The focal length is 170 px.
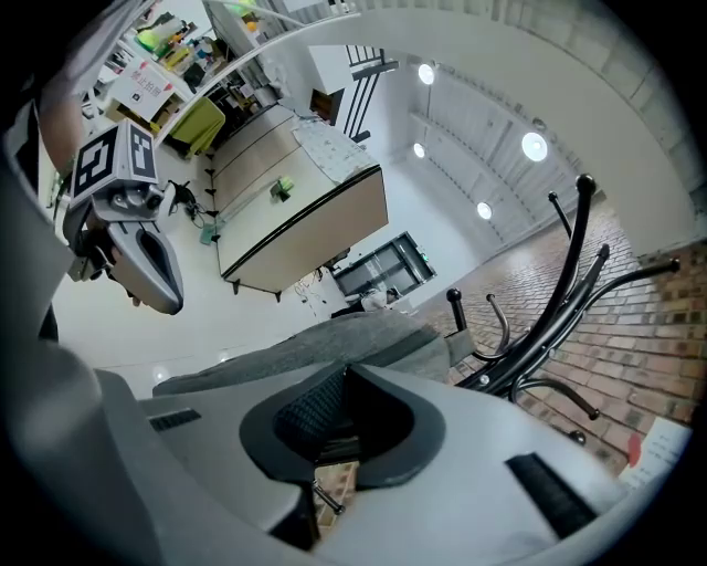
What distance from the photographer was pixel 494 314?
1.07m

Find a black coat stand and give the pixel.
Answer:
[574,289]

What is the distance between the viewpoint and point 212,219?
140.9cm

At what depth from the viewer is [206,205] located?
1.38 m

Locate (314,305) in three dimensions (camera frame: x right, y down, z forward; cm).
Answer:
(-65.6, 40.3, 275.7)

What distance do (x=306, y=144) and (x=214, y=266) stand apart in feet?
4.71

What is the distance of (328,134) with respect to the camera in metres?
1.26

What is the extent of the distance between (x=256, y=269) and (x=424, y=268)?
12.469 feet

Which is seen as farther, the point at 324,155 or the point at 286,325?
the point at 286,325

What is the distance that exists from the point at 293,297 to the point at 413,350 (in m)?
2.36

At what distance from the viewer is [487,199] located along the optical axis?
325.4 centimetres

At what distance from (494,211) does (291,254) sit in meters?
4.76

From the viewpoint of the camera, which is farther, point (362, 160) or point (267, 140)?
point (267, 140)

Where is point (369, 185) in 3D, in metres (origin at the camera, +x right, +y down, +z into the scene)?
(0.130, -0.770, 1.216)

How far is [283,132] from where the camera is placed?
4.633ft

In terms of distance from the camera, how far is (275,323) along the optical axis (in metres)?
1.70

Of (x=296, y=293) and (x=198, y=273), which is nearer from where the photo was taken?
(x=198, y=273)

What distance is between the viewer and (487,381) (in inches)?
5.91
